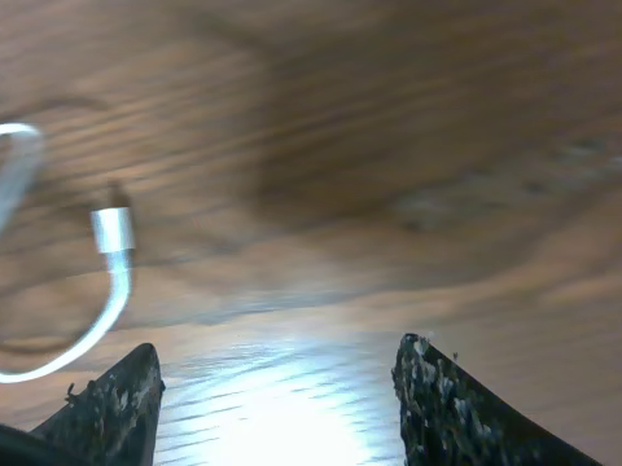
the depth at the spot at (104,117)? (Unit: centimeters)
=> Approximately 16.1 cm.
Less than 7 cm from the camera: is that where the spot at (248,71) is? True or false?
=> false
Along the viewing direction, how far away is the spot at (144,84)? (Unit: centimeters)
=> That's 16.0 cm.
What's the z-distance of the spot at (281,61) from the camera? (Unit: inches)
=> Looks like 6.3 in.
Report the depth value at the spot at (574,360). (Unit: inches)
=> Depth: 6.4 in.
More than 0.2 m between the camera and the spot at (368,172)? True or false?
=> false
